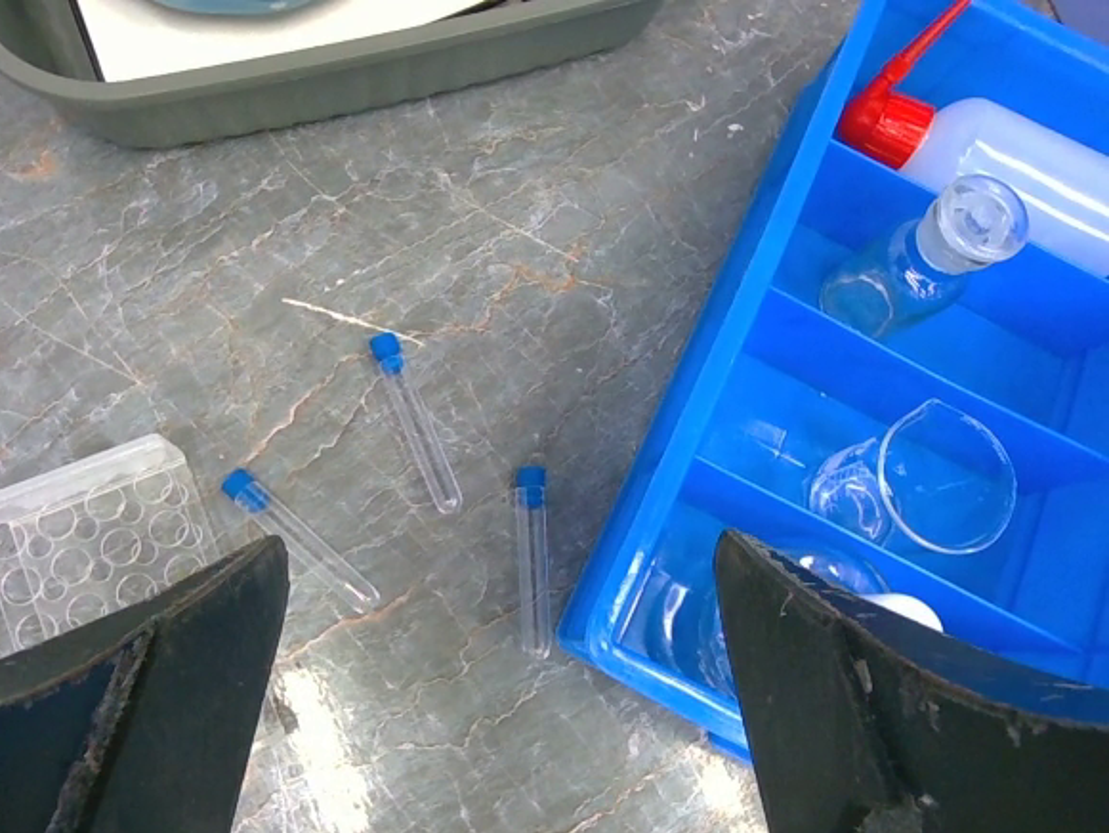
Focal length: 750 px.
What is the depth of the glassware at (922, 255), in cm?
32.6
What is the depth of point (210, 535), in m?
0.32
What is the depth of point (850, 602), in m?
0.11
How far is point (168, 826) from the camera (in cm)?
9.7
